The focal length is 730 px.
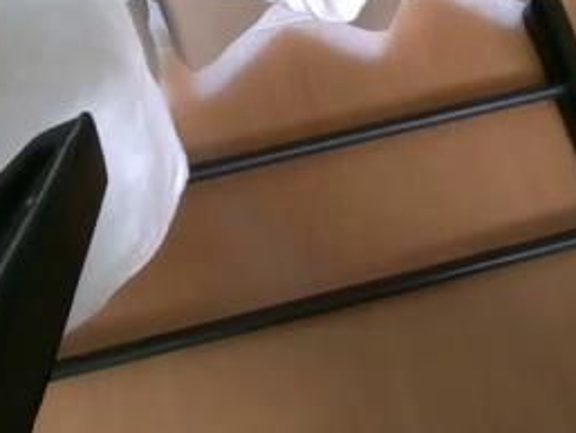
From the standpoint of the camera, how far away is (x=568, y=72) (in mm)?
780

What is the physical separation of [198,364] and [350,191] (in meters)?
0.23

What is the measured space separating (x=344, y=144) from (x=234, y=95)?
0.14 meters

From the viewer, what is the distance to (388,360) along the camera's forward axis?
724mm

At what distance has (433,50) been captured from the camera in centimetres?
82.8

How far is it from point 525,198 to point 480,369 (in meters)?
0.18

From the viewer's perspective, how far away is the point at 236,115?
81.0 cm

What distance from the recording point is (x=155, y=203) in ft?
1.32

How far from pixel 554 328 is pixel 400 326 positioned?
153mm

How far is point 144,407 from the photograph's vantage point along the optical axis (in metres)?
0.72

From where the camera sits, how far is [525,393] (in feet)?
2.32

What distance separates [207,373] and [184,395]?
0.097ft

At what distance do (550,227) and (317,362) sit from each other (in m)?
0.28

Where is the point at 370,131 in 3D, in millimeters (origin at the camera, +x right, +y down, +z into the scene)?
(90, -92, 777)

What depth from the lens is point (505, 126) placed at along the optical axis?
2.591 feet

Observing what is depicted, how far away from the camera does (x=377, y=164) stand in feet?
2.57

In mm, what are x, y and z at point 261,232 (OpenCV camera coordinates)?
(-26, 15, 768)

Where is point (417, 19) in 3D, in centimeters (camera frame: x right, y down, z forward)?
(15.3, -23.1, 83.9)
